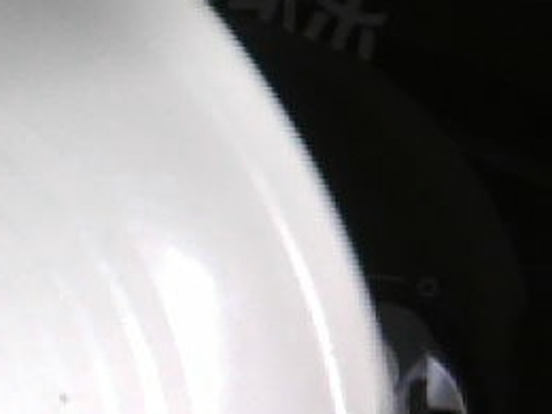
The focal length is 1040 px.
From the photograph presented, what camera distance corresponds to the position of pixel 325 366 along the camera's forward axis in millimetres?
131

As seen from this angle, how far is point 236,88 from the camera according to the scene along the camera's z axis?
0.442ft

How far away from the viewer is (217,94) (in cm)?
13.6

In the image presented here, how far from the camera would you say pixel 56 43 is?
0.142 m

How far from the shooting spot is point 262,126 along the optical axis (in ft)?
0.437

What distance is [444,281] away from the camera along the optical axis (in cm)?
17.8

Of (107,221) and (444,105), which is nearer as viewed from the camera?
(107,221)

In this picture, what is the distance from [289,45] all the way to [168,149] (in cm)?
5.1

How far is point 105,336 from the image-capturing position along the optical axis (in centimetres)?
14.5

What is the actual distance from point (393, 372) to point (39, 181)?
0.060 metres

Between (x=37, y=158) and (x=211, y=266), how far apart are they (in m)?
0.028

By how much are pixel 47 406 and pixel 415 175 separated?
0.070m

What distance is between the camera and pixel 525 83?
17.5cm

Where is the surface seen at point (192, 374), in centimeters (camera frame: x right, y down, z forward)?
(-1.1, 2.2, 14.2)

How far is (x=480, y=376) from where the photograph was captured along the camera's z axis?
0.175 metres

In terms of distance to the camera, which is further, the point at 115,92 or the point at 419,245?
the point at 419,245

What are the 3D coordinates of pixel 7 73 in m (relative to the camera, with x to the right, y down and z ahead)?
(-0.036, -0.018, 0.146)

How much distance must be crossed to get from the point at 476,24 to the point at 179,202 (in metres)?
0.068

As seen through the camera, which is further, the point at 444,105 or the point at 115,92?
the point at 444,105

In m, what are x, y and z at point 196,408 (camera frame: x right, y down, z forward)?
(-0.011, 0.027, 0.142)

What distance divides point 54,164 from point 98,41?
0.018 metres
